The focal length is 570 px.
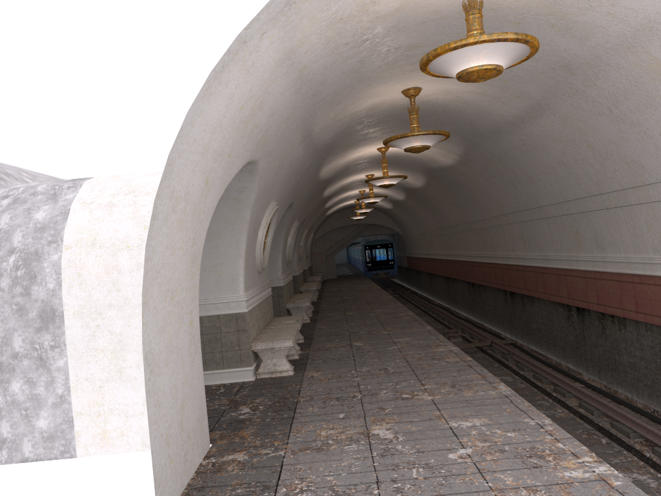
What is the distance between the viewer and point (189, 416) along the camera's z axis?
476 cm

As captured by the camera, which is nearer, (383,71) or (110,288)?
(110,288)

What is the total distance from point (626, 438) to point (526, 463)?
3.88 m

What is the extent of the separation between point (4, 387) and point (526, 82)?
23.1 ft

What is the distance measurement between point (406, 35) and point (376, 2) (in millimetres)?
1238

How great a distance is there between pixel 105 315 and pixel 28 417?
3.96 ft

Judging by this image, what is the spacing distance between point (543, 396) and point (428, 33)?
6.61 meters

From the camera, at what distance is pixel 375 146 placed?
1308 centimetres

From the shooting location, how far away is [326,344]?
10.6 metres

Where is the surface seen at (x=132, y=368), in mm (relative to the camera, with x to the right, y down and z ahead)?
(-1874, 1140, 5421)

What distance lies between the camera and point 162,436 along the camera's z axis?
4.04 meters

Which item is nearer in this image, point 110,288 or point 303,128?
point 110,288

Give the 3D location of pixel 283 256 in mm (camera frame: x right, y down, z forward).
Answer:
(-1190, 205, 14559)

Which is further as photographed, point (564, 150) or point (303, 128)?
point (564, 150)

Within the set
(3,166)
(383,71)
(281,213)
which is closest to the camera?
(383,71)

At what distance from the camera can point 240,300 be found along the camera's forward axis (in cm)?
809

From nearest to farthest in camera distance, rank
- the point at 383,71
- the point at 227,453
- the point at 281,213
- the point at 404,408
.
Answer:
the point at 227,453 → the point at 404,408 → the point at 383,71 → the point at 281,213

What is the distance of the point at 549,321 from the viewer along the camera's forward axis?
12037mm

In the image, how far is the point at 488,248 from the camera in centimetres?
1566

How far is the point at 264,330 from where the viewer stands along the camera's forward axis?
9.56 m

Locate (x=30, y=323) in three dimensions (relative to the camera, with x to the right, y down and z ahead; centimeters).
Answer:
(-285, 71, 543)

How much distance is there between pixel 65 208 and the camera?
579 centimetres

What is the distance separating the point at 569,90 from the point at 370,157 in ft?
25.2
